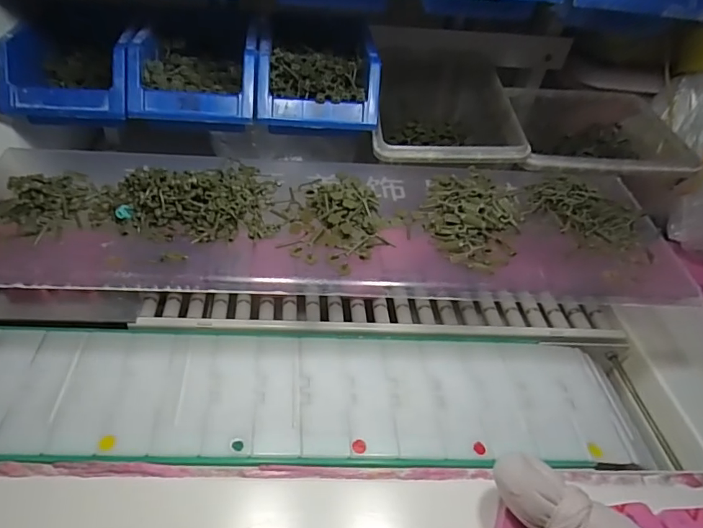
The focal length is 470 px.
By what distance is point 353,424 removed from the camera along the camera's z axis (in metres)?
0.38

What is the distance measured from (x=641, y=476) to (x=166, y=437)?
14.88 inches

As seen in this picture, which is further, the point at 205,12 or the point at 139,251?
the point at 205,12

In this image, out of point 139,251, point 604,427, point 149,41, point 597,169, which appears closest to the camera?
point 139,251

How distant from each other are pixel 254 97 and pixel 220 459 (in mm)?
333

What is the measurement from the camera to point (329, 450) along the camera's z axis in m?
0.36

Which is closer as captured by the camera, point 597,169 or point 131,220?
point 131,220

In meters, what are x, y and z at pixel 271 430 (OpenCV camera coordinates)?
(-0.064, 0.131, 0.366)

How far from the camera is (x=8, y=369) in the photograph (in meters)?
0.36

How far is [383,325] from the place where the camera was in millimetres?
469

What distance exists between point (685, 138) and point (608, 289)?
11.01 inches

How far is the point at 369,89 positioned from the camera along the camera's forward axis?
0.48m

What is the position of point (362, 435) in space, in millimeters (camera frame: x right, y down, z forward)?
(7, 136, 373)

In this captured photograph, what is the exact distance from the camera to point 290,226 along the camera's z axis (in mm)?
396

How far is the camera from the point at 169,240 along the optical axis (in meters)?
0.37

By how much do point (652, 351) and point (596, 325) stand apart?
54mm

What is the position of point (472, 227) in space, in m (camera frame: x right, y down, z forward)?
(0.102, -0.032, 0.411)

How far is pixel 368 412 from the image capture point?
0.39 metres

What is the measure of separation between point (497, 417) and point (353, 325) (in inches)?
5.95

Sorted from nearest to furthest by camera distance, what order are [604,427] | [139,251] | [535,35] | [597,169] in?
1. [139,251]
2. [604,427]
3. [597,169]
4. [535,35]

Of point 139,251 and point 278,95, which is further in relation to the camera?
point 278,95

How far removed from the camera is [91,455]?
1.093 ft

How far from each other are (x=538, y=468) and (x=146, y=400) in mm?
295
